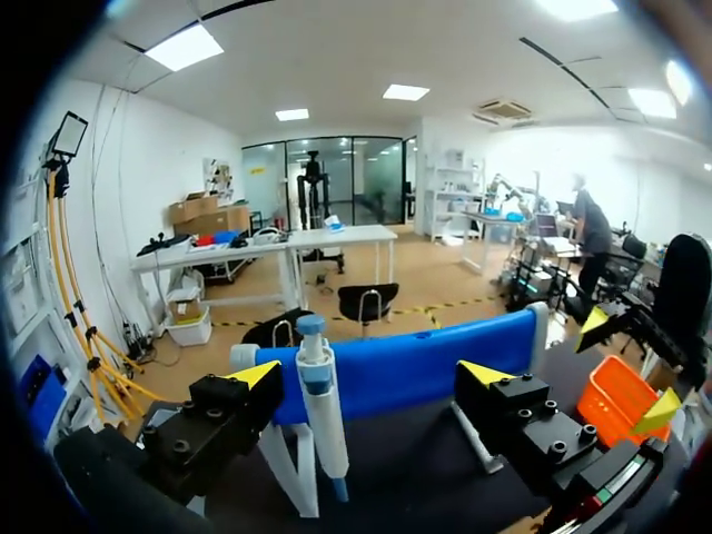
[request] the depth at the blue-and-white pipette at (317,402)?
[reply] 133 millimeters.
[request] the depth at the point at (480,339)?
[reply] 187 millimeters.
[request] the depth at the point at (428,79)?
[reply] 2180 millimeters.
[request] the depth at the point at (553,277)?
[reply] 1980 millimeters.
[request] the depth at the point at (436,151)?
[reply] 4036 millimeters.
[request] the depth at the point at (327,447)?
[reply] 143 millimeters.
